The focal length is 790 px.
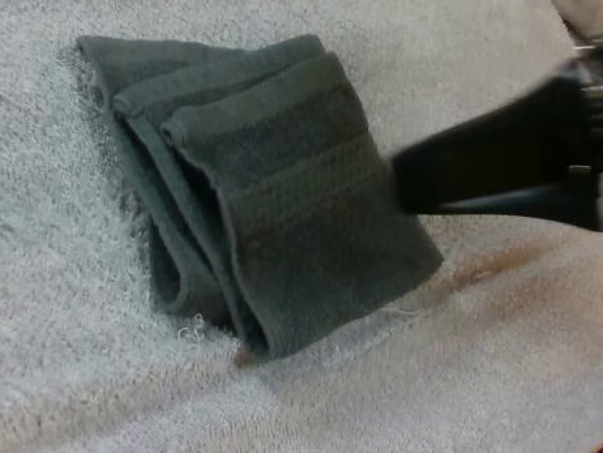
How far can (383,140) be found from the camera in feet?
1.596

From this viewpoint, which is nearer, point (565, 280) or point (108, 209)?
point (108, 209)

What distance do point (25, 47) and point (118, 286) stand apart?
121 mm

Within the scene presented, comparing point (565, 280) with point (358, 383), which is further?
point (565, 280)

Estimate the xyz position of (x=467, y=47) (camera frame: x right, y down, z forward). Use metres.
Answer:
(0.119, -0.128, 0.581)

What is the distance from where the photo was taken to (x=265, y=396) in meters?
0.369

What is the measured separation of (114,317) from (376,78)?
0.808ft

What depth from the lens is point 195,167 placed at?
385 millimetres

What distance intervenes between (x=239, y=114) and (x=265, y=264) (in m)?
0.085

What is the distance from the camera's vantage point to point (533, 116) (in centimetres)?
29.6

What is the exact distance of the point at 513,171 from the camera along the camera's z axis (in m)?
0.303

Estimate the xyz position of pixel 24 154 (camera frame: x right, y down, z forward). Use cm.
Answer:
(-12.1, -3.1, 34.9)

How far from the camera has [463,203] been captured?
1.039ft

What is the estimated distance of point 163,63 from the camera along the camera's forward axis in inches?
16.02

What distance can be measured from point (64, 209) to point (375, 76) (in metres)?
0.234

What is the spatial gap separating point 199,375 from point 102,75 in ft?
0.492

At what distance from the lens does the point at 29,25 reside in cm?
37.9

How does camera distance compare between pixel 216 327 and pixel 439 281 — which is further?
pixel 439 281

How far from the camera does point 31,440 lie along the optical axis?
0.304 metres

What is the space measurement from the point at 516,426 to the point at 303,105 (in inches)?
8.71

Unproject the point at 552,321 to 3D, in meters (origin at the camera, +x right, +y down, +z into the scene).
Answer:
(0.164, 0.062, 0.519)
